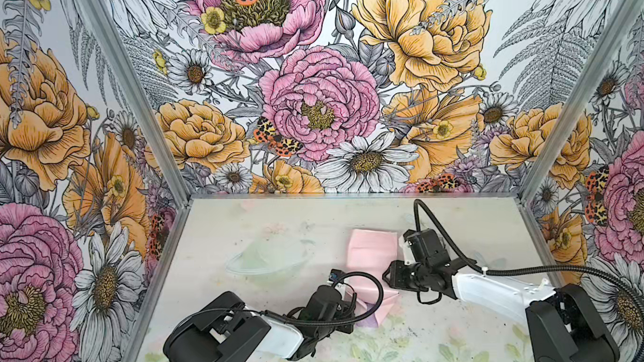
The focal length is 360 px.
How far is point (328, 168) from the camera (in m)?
1.201
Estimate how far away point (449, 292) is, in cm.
69.2
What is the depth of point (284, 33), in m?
0.887
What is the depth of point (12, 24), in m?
0.628
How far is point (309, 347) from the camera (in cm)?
72.6
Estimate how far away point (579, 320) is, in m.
0.526
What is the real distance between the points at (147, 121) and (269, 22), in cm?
45.6
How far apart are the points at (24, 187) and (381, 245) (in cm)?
79.0
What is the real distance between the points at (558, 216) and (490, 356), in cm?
52.4
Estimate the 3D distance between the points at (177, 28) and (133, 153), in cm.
35.5
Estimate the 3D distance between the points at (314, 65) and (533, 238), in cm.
84.7
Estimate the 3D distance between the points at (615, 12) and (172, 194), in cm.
133.7
